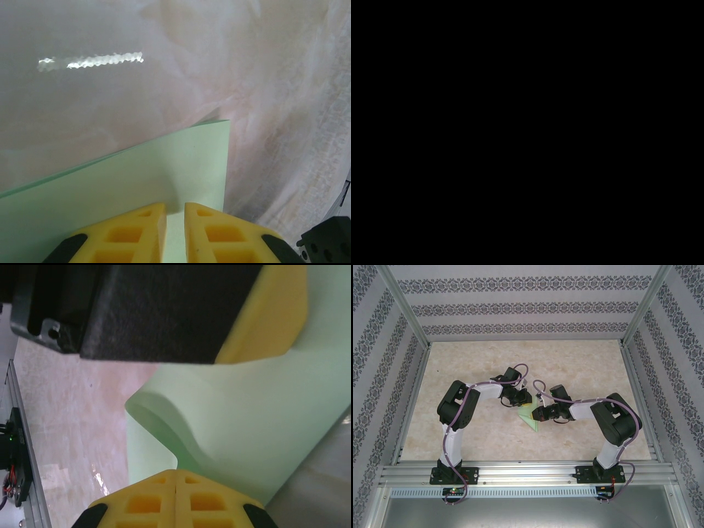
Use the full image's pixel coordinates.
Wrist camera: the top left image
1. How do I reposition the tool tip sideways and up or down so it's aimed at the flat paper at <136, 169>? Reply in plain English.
0.5 inches left and 1.1 inches up, roughly.
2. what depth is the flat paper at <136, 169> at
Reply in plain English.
Approximately 2.9 inches.
